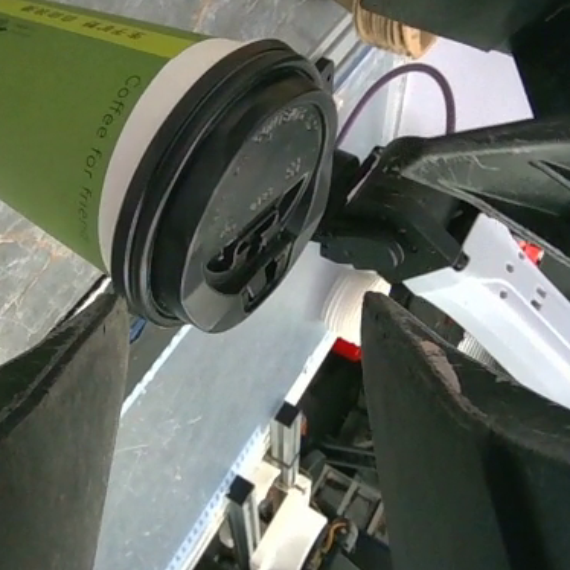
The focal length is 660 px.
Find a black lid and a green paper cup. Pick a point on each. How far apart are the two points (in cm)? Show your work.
Black lid: pixel (227, 192), depth ≈ 16.6 cm
Green paper cup: pixel (137, 128), depth ≈ 15.9 cm
Gap across the image ≈ 2.6 cm
Depth gap = 16.6 - 15.9 = 0.7 cm
Straight-line distance = √(gap across the image² + depth gap²) = √(2.6² + 0.7²) = 2.7 cm
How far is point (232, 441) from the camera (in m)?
0.721
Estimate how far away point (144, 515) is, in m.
0.566
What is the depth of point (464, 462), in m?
0.076
